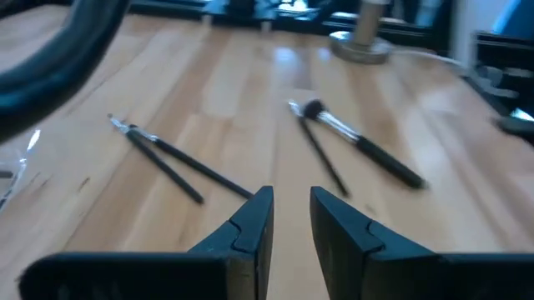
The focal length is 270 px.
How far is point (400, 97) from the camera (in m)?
0.342
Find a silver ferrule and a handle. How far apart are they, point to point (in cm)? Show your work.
Silver ferrule: at (347, 132), depth ~ 26.3 cm
Handle: at (371, 150), depth ~ 24.4 cm
Gap across the image ~ 2.4 cm
Depth gap = 26.3 - 24.4 = 1.9 cm
Total distance = sqrt(gap across the image**2 + depth gap**2) = sqrt(2.4**2 + 1.9**2) = 3.1 cm
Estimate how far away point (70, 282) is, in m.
0.036
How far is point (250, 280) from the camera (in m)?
0.053
